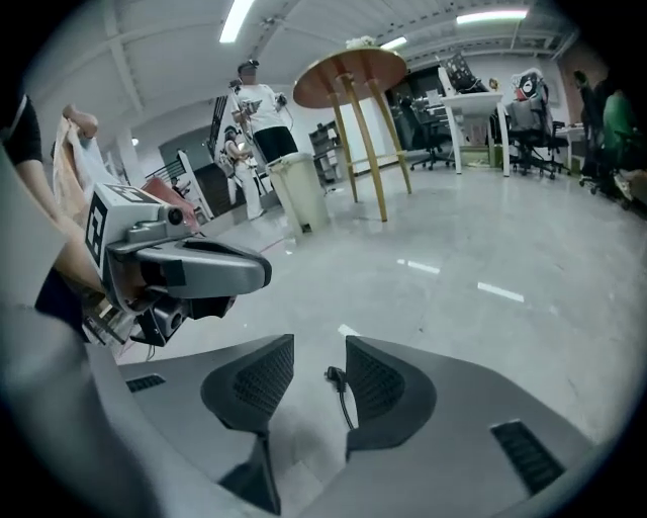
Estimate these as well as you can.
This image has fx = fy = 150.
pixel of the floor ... (455, 243)
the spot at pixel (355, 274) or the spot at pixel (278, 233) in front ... The spot at pixel (355, 274).
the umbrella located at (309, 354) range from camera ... No umbrella in view.
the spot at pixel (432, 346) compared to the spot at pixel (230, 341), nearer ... The spot at pixel (432, 346).
